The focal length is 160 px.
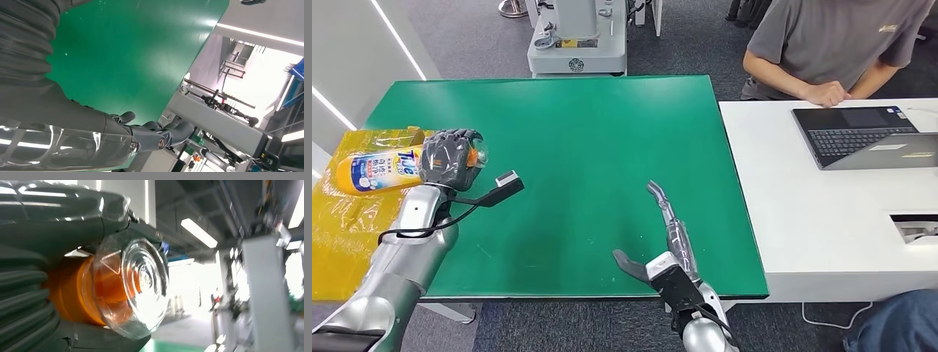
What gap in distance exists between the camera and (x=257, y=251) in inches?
44.12

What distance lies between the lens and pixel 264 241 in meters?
1.095
